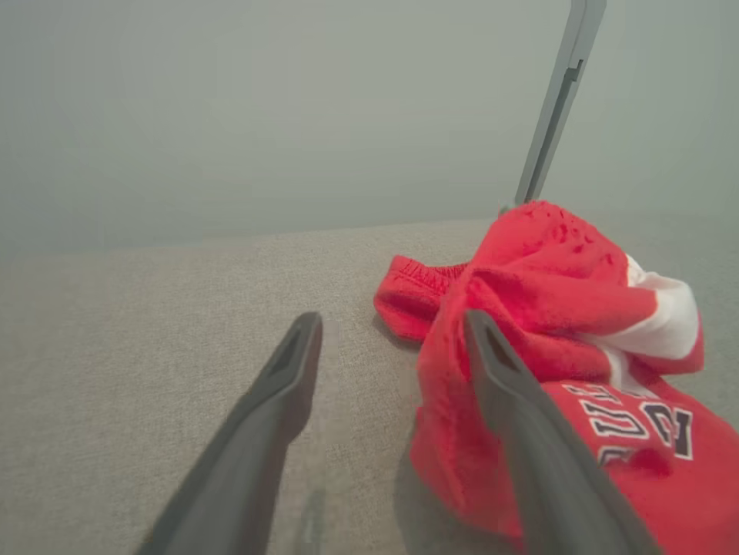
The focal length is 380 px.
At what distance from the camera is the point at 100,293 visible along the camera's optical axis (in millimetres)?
263

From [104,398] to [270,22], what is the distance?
1.576 ft

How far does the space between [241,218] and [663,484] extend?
2.033ft

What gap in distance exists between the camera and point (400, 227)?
0.377 meters

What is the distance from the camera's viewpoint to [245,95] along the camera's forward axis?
20.79 inches

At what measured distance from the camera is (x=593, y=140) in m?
0.702

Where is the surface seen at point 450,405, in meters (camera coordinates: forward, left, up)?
(0.099, -0.022, -0.034)

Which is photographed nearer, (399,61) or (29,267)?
(29,267)

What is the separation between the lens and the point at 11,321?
23.5cm

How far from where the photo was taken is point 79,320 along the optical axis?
237mm

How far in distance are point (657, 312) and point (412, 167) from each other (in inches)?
22.00

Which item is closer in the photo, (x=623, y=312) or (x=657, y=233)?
(x=623, y=312)

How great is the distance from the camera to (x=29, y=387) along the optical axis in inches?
7.62

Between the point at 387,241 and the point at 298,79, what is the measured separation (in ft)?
1.051

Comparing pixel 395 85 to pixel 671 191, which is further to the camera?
pixel 671 191

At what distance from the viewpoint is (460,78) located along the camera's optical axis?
22.92 inches

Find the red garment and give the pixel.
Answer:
(546, 263)

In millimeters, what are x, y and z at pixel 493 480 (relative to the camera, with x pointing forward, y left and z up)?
(97, -33, -55)
